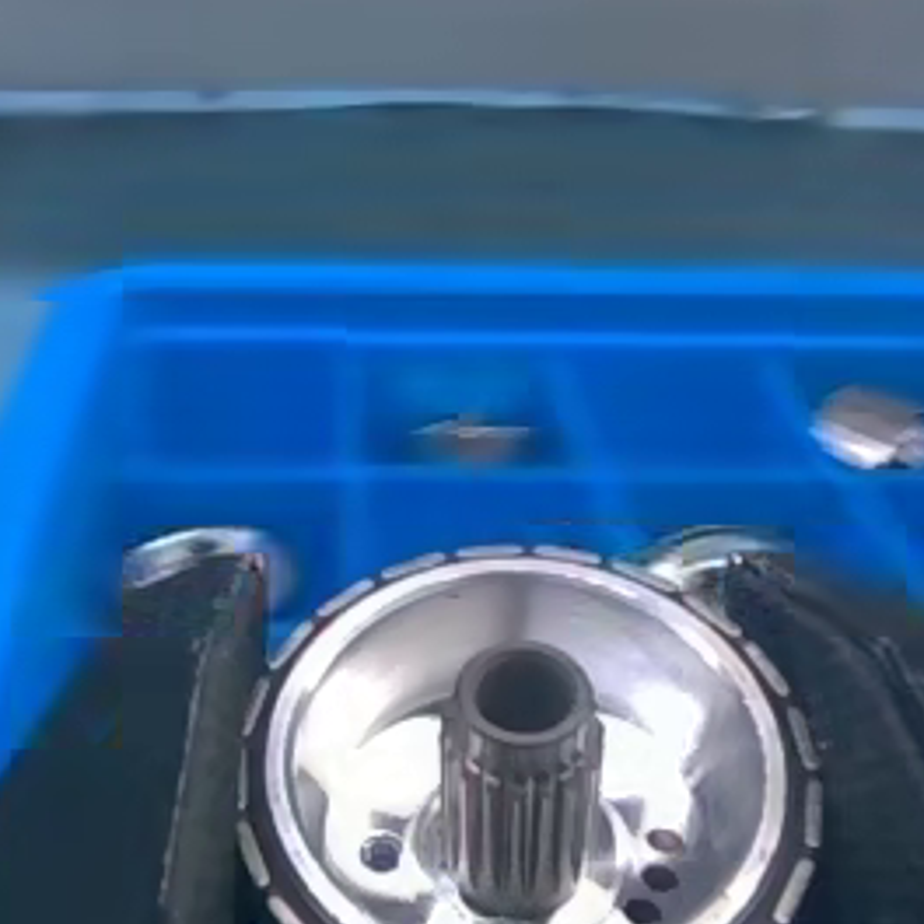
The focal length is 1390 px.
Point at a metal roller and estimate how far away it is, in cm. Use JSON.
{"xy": [533, 897], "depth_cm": 7.9}
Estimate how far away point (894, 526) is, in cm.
29.1
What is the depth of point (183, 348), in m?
0.327
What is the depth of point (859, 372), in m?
0.338
